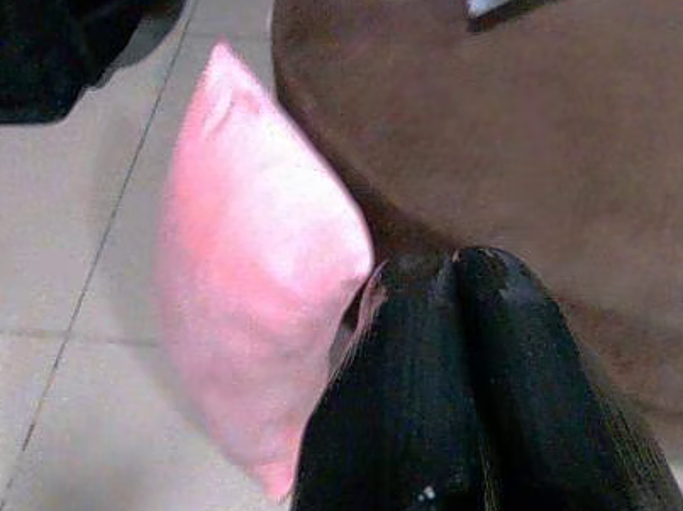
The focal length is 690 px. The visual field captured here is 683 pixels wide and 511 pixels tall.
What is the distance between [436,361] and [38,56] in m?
1.018

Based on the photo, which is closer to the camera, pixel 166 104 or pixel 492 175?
pixel 492 175

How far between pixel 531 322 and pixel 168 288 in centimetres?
59.9

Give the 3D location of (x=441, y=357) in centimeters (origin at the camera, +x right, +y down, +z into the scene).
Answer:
(1.0, 1.0, 6.8)

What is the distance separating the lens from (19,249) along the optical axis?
2.999ft

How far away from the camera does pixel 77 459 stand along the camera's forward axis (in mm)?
772

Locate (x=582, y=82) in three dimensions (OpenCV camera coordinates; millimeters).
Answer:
(185, -134, 510)

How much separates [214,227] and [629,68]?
35.0cm

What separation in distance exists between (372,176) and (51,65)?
0.650 meters

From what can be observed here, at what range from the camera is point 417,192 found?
51.2 cm

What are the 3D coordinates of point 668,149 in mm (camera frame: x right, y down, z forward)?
(238, -77, 479)

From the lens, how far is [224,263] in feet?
1.782

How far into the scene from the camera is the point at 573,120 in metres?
0.495

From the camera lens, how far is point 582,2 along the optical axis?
55.9cm

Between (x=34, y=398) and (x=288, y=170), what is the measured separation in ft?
1.520

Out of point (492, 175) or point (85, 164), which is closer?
point (492, 175)

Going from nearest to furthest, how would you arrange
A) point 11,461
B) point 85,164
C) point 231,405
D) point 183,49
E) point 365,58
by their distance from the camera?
1. point 365,58
2. point 231,405
3. point 11,461
4. point 85,164
5. point 183,49

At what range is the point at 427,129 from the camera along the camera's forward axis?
51.7 centimetres

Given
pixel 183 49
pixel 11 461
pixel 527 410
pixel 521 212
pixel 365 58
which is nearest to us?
pixel 527 410

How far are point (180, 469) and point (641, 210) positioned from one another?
542 mm

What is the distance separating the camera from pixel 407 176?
20.32 inches

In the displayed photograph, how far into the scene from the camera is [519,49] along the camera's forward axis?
1.744 feet

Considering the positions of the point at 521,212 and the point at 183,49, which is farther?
the point at 183,49
